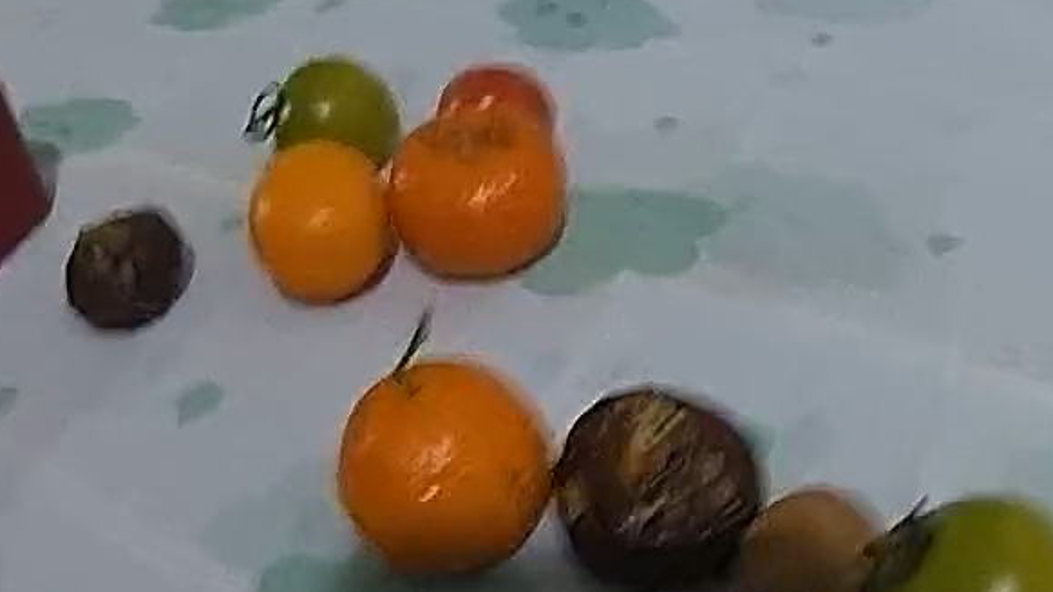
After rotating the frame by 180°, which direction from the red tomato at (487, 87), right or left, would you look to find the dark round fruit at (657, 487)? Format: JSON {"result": "left"}
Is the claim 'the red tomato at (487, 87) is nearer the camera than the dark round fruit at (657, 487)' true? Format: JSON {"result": "no"}
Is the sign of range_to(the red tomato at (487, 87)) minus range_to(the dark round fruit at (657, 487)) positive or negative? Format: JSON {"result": "positive"}
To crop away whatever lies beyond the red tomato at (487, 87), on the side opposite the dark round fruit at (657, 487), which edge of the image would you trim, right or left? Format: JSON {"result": "left"}
